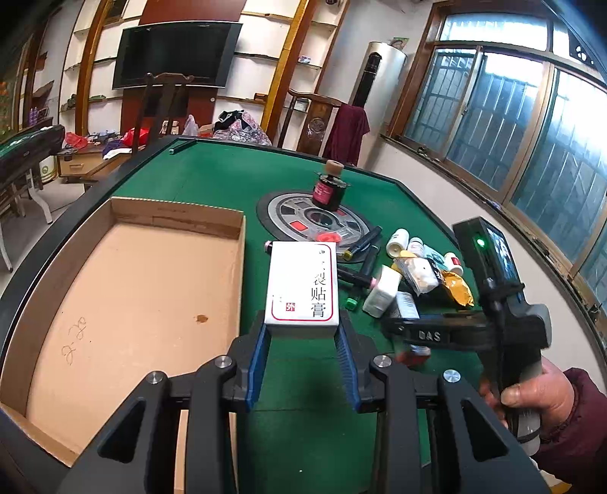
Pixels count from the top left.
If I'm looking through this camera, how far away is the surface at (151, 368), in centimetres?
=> 13.8
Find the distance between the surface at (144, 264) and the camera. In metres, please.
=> 0.212
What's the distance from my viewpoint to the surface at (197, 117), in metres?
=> 1.774
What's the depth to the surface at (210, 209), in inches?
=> 10.5
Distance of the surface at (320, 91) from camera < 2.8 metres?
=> yes
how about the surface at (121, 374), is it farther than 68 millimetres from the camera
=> yes
